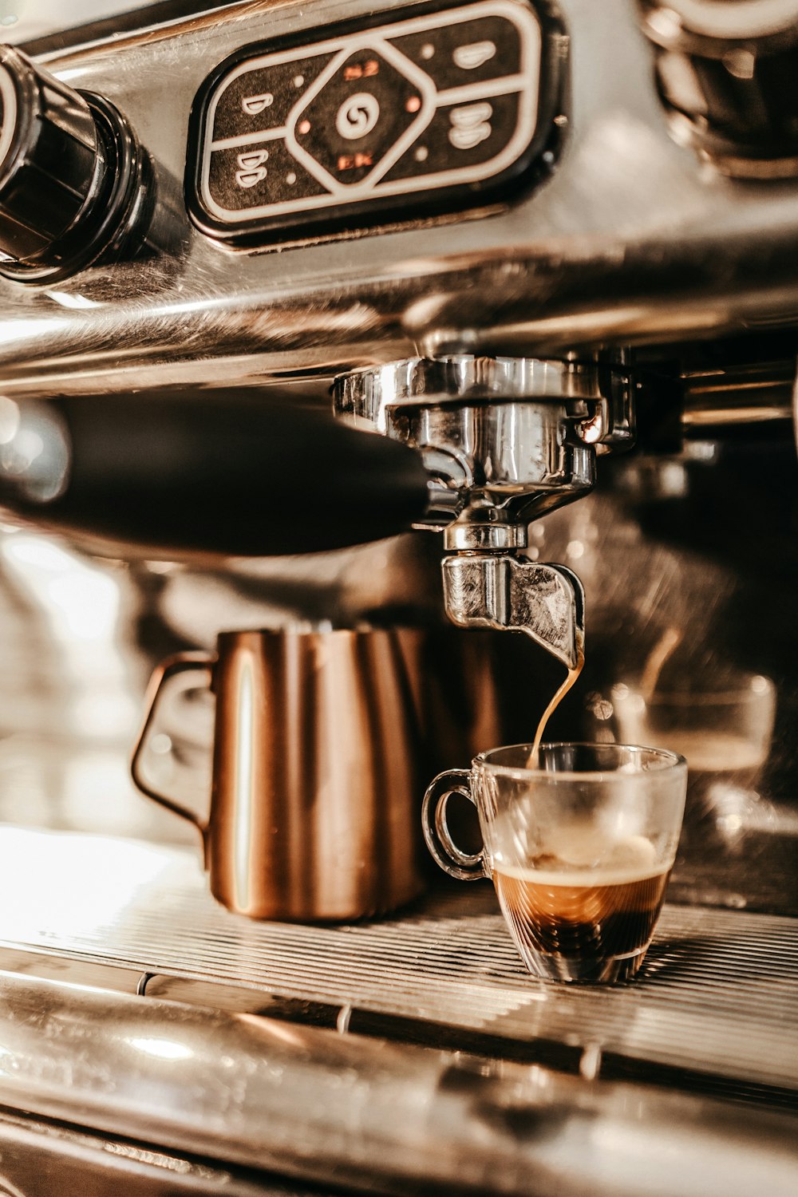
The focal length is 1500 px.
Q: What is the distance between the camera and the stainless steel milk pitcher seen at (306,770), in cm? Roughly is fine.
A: 47 cm.
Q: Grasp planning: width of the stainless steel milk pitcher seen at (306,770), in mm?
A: 88 mm.
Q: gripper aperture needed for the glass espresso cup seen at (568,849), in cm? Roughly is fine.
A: 6 cm.
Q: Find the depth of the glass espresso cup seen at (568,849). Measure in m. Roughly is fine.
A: 0.41 m.
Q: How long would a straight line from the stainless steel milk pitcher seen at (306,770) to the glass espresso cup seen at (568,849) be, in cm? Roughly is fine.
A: 9 cm.
